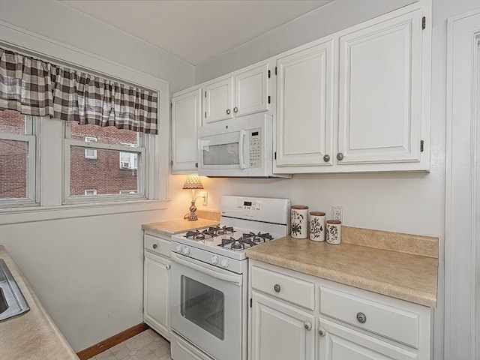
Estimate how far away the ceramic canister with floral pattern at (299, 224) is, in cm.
183.8
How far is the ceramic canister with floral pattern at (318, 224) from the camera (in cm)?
176.4
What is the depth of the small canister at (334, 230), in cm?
170.6
